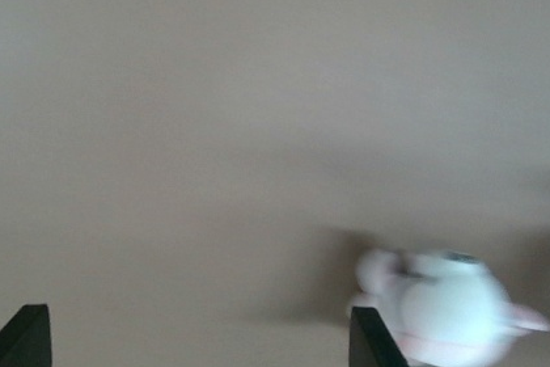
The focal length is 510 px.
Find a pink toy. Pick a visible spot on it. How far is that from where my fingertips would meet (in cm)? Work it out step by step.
Where the fingertips would meet: at (200, 336), depth ≈ 16.4 cm
Pink toy: at (451, 316), depth ≈ 47.0 cm
Ahead = object depth − fingertip depth = 47.0 − 16.4 = 30.6 cm
Right of the fingertips ≈ 21.5 cm
Down from the fingertips ≈ 9.8 cm
Total distance = √(ahead² + right² + down²) = √(30.6² + 21.5² + 9.8²) = 38.7 cm
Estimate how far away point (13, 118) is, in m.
0.513
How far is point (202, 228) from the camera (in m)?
0.565
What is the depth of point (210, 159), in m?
0.559
